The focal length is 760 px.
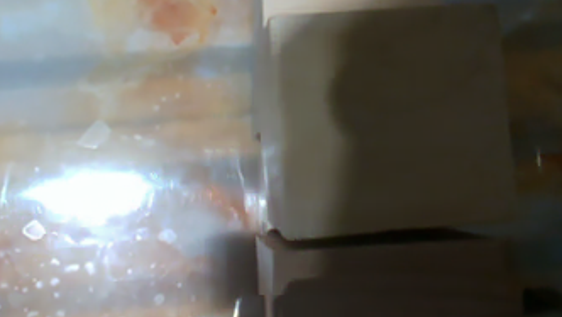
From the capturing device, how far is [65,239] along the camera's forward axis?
0.302 m

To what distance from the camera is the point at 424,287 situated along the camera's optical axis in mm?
197

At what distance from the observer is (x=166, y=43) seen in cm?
30.7

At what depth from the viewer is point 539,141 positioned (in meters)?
0.323

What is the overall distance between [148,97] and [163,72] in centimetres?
1.2

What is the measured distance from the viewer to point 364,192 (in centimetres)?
19.6

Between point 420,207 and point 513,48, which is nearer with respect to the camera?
point 420,207

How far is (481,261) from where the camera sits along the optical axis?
20.0cm

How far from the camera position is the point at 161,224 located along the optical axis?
30.6 cm

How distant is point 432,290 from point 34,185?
0.172 metres

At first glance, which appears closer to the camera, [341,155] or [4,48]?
[341,155]

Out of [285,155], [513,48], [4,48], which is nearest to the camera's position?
[285,155]

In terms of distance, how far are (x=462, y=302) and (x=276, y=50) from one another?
8.0cm

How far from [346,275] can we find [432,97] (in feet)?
0.167

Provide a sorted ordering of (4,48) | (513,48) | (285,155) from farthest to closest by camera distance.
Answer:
(513,48), (4,48), (285,155)

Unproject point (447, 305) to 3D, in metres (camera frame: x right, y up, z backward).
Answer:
(0.042, -0.037, -0.198)

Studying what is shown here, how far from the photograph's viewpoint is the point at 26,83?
11.84 inches

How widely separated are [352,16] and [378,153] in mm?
36

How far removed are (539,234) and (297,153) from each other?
0.167 m

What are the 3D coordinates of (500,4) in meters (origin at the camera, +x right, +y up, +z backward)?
(0.092, 0.065, -0.322)

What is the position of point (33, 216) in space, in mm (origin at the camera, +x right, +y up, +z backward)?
(-98, -23, -301)

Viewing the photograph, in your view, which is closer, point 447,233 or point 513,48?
point 447,233

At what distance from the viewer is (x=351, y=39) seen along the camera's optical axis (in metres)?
0.197
